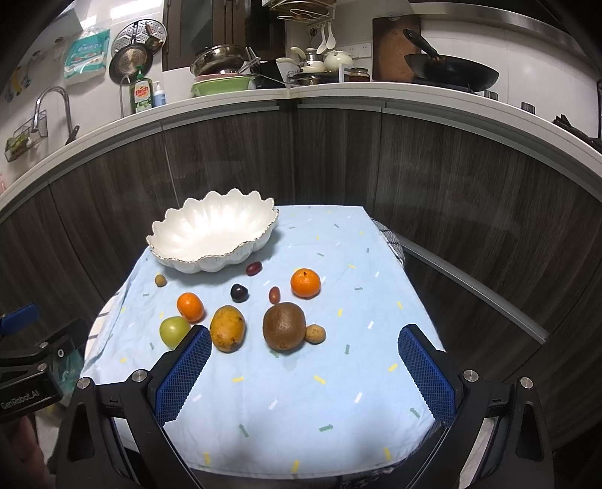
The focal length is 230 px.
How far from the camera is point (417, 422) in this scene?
0.187 metres

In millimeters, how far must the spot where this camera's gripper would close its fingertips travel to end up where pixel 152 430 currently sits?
99

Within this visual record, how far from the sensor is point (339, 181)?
2.216 ft

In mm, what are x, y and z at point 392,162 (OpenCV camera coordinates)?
(215, -233, 496)

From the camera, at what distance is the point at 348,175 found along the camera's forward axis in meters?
0.632

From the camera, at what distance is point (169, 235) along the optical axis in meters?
0.464

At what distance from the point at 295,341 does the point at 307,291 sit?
95 mm

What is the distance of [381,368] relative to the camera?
0.829 feet

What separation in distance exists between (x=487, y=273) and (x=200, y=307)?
565mm

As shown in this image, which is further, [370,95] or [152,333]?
[370,95]

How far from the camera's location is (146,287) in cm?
37.3

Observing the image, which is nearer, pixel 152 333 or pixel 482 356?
pixel 152 333

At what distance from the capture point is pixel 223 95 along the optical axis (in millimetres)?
525

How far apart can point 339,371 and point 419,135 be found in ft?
1.571

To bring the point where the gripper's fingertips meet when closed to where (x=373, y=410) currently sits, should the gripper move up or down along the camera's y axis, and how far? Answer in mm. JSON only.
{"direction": "down", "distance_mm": 131}

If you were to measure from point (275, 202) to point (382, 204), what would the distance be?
0.437 m

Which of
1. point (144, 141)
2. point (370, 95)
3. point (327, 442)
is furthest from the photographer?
point (144, 141)

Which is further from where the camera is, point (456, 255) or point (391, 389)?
point (456, 255)

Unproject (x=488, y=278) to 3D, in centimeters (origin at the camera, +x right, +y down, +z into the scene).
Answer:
(41.2, 4.3, 39.4)

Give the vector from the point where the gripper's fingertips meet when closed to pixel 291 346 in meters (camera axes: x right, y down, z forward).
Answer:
(-0.016, 0.069, 0.138)

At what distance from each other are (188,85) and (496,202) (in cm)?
126.6

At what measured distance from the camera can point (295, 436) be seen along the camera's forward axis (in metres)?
0.191

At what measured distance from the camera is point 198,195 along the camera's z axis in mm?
664

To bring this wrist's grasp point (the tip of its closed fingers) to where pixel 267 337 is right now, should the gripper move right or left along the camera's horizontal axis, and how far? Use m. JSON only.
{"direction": "left", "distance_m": 0.046}

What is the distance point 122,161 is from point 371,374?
29.25 inches

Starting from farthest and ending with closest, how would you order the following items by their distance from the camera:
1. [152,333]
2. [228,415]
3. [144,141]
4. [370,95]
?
[144,141], [370,95], [152,333], [228,415]

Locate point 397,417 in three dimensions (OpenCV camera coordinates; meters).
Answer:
(0.104, 0.175, 0.197)
